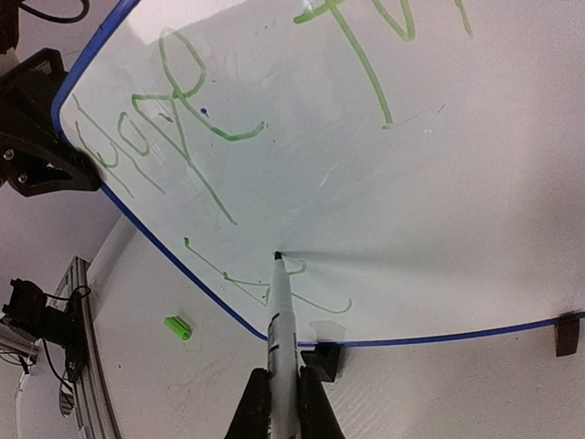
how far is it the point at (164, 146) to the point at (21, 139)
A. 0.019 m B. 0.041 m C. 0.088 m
C. 0.088 m
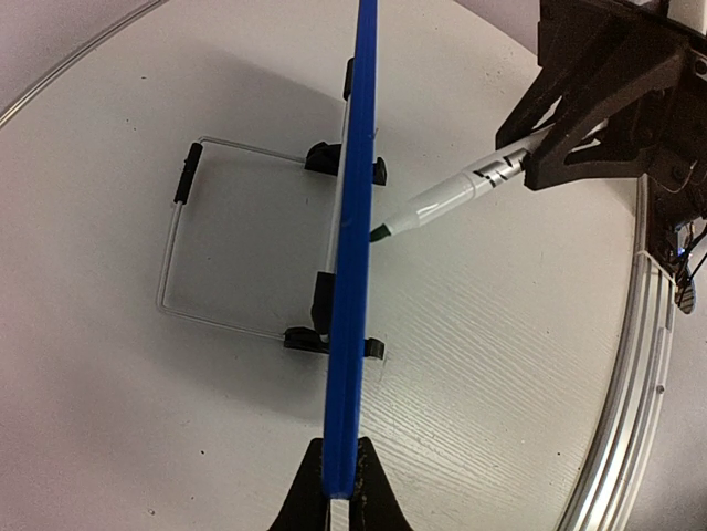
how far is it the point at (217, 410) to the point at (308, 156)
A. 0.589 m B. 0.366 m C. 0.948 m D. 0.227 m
D. 0.227 m
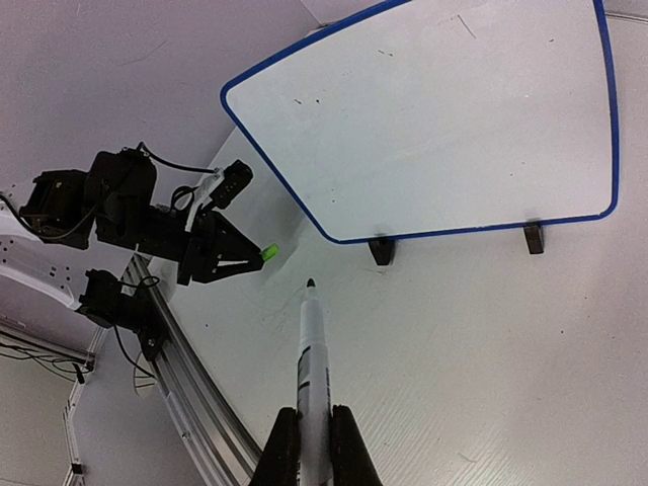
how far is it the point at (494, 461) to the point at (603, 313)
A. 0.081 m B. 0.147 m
B. 0.147 m
